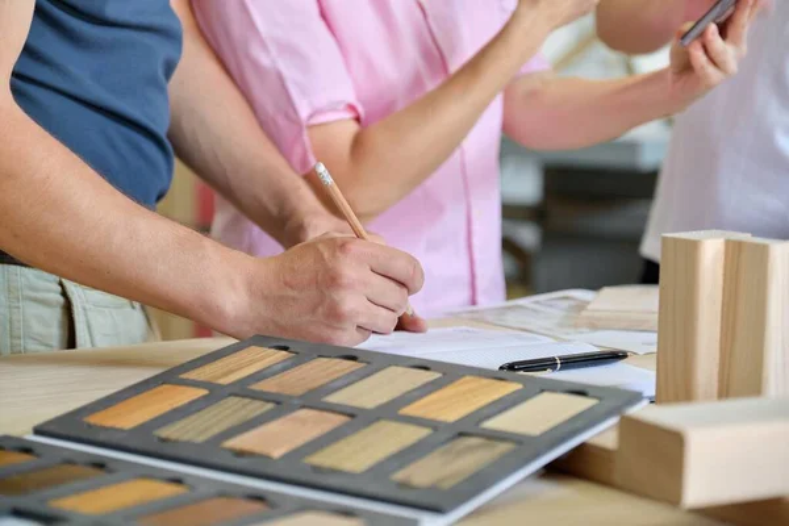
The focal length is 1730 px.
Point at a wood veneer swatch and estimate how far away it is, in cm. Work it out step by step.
Location: (119, 496)
Edges: (50, 505), (188, 488)
Span in the image = √((188 − 50)² + (505 − 488)²) = 139 px
Real span ≈ 10.0 cm
Depth = focal length × real span ÷ span in the image = 1730 × 10.0 ÷ 139 = 124.5 cm
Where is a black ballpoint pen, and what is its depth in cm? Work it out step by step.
Location: (566, 362)
Edges: (499, 368), (629, 355)
Span in the image = √((629 − 499)² + (368 − 355)²) = 131 px
Real span ≈ 12.3 cm
Depth = focal length × real span ÷ span in the image = 1730 × 12.3 ÷ 131 = 162.4 cm
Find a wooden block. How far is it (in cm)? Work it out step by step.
Location: (691, 316)
Edges: (683, 401), (697, 232)
Span in the image = √((697 − 683)² + (401 − 232)²) = 170 px
Real span ≈ 13.7 cm
Depth = focal length × real span ÷ span in the image = 1730 × 13.7 ÷ 170 = 139.4 cm
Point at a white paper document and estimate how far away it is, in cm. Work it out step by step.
Location: (450, 341)
Edges: (360, 345), (552, 339)
Span in the image = √((552 − 360)² + (345 − 339)²) = 192 px
Real span ≈ 19.8 cm
Depth = focal length × real span ÷ span in the image = 1730 × 19.8 ÷ 192 = 178.4 cm
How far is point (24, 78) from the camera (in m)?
1.79
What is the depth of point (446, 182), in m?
2.23
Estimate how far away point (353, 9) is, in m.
2.14
